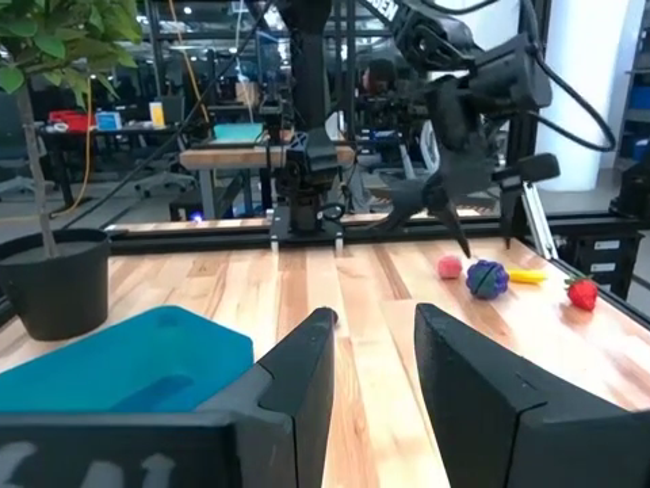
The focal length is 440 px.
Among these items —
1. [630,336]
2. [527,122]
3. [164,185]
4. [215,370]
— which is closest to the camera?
[215,370]

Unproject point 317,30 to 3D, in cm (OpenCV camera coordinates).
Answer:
(-1.1, -31.2, 64.3)

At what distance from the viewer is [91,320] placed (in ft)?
1.658

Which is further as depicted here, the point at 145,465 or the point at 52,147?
the point at 52,147

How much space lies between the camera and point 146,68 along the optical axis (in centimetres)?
425.2

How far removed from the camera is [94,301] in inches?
19.72

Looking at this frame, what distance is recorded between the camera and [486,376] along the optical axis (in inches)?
2.66

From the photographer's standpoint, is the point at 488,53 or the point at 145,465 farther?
the point at 488,53

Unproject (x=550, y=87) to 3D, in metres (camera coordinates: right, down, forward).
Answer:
(0.237, -0.164, 0.456)

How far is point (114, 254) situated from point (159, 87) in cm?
394.8

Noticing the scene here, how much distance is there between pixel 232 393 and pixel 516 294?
22.52 inches

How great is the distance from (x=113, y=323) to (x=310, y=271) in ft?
0.903

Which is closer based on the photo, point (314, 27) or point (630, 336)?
point (630, 336)

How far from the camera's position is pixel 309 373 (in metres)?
0.069

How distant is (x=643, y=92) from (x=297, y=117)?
18.702 ft

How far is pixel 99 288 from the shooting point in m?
0.507

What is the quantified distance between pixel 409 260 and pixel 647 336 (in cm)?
32.4

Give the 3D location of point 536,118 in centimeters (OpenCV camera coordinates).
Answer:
(35.4, -20.9, 72.6)

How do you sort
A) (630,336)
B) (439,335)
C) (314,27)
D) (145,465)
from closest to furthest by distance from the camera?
(145,465) → (439,335) → (630,336) → (314,27)

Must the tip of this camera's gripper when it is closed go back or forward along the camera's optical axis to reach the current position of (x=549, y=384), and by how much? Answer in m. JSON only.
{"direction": "back", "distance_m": 0.044}

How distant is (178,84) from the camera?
4.261m

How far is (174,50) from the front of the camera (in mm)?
4222

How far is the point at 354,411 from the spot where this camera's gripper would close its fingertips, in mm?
287

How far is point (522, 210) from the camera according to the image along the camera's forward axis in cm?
77.2

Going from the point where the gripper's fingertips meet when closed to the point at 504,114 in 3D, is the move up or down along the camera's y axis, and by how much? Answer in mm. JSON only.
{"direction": "up", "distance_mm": 159}

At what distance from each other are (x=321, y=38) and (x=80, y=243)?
1.447ft

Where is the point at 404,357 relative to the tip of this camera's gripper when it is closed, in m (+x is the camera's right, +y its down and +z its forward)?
(0.069, 0.095, 0.334)
